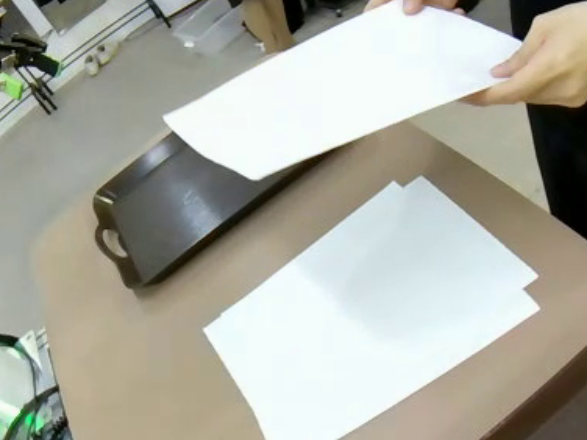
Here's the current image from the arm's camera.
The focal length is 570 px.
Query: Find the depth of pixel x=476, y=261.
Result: 0.57 m
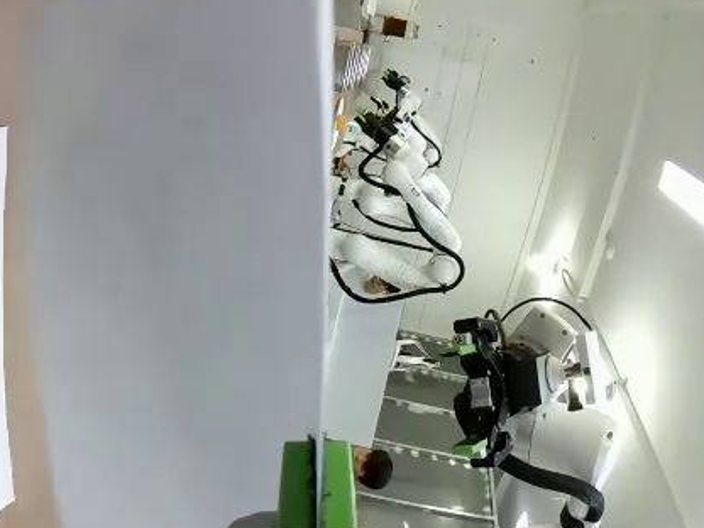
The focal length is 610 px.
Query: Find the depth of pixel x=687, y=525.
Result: 1.98 m
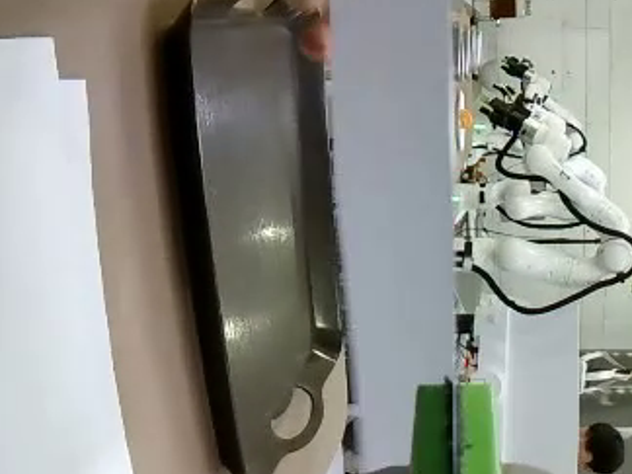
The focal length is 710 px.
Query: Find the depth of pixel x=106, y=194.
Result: 0.40 m
